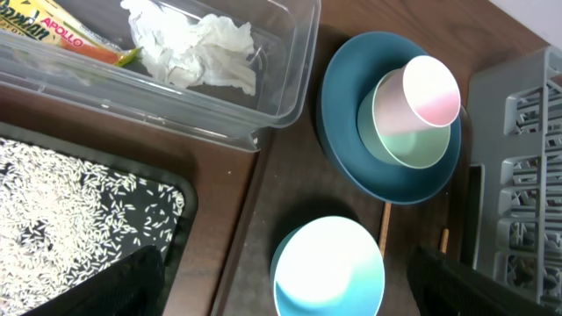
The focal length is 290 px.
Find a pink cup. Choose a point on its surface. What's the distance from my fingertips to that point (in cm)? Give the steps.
Where the fingertips would meet: pixel (280, 259), depth ~ 9.5 cm
Pink cup: pixel (418, 95), depth ~ 30.5 cm
Forward = object depth - fingertip depth = 30.5 - 9.5 = 21.0 cm
Right of the fingertips ~ 14.6 cm
Down from the fingertips ~ -10.2 cm
Distance = sqrt(forward**2 + right**2 + down**2) = sqrt(21.0**2 + 14.6**2 + (-10.2)**2) = 27.5 cm
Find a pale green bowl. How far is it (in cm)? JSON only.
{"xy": [414, 149], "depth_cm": 34.4}
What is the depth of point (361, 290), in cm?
29.8
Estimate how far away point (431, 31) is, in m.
0.44
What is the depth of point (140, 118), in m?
0.27
